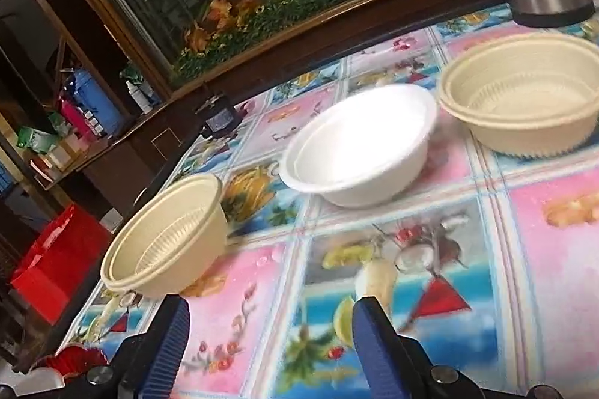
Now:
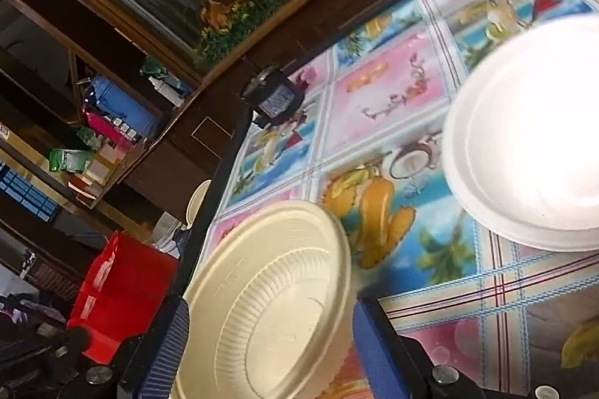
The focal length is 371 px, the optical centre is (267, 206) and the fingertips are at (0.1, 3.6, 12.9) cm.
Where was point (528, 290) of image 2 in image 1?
[317, 229]
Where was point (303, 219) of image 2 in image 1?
[206, 184]
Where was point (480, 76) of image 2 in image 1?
[323, 115]
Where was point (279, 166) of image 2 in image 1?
[208, 165]
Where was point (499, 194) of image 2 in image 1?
[307, 175]
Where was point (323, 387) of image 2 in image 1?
[194, 279]
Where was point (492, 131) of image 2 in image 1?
[320, 145]
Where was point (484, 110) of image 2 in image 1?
[319, 134]
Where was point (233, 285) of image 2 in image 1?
[154, 229]
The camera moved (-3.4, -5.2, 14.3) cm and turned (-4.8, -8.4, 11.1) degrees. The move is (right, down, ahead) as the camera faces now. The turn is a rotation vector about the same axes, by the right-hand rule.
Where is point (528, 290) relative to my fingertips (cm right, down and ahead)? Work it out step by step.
Match in image 1: (317, 229)
Lens distortion: too large to triangulate
Depth ~ 12.7 cm
Right of the camera ~ 11.2 cm
Down from the camera ~ 3.6 cm
Offset = (right, down, depth) - fingertips = (11.2, 3.6, 12.7) - (0.1, 3.6, 12.9) = (11.1, 0.0, -0.2) cm
Between the fingers? no
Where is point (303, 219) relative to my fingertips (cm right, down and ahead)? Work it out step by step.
Match in image 1: (206, 184)
Lens distortion: small
Corrected for the turn = (206, 184) rotated by (4.8, 8.4, -11.1) degrees = (254, 160)
Disparity in y = 160 - 219 = -59 px
Pixels from centre = 160 - 206 = -46 px
Depth = (focal length * move down - pixels from centre * move ahead) / disparity = (371 * (-5.2) - (-46) * 14.3) / (-59) = (-1929.2 - (-657.8)) / (-59) = -1271.4 / (-59) = 21.5 cm
Right of the camera = (x - centre x) * depth / focal length = (303 - 267) * 21.5 / 371 = 2.1 cm
Down from the camera = (y - centre y) * depth / focal length = (219 - 206) * 21.5 / 371 = 0.8 cm
Offset = (right, down, depth) - fingertips = (2.1, 0.8, 21.5) - (0.1, 3.6, 12.9) = (2.0, -2.8, 8.6) cm
Between the fingers? no
